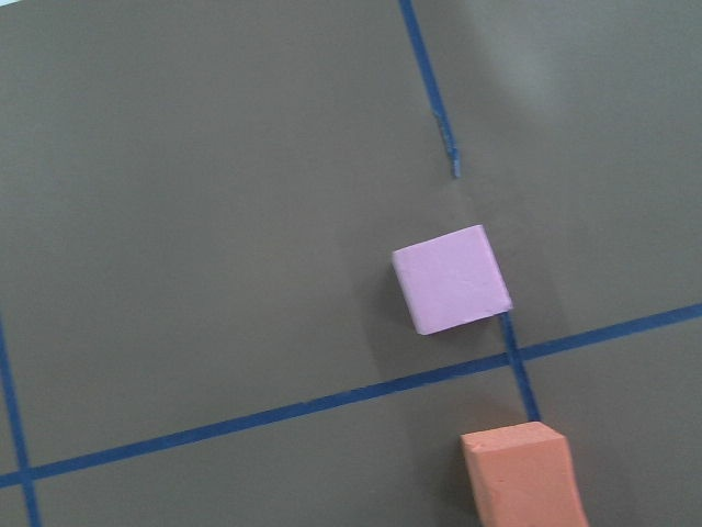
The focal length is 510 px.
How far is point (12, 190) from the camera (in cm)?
43.0
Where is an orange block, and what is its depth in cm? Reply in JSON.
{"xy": [520, 466], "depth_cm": 31.5}
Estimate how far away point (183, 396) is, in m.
0.40
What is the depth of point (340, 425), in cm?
39.0
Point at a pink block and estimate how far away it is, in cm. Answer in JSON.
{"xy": [452, 282], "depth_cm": 33.9}
